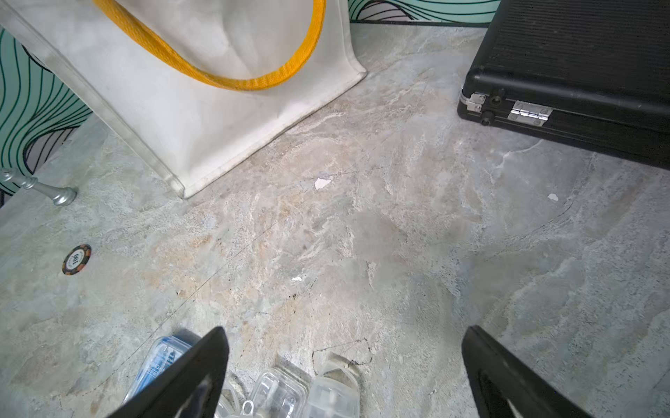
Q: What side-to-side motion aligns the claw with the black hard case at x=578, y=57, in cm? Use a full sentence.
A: The sideways correction needed to align the end effector with the black hard case at x=578, y=57 is 22.7 centimeters to the right.
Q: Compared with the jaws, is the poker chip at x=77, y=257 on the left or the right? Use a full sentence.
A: In this image, the poker chip at x=77, y=257 sits on the gripper's left.
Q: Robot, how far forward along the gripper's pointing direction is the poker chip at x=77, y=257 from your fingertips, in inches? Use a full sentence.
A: Depth-wise, along the approach, the poker chip at x=77, y=257 lies in front of the fingers by 7.7 inches.
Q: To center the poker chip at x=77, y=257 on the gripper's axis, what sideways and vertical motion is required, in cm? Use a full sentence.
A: In the gripper frame, pointing the fingers straight at the poker chip at x=77, y=257 calls for a shift of 36.5 centimeters to the left and 11.5 centimeters down.
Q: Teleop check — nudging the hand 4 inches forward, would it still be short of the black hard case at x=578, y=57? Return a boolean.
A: true
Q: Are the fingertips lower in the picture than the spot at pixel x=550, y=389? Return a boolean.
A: False.
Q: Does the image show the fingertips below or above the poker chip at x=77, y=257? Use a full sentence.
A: In the image, the fingertips are below the poker chip at x=77, y=257.
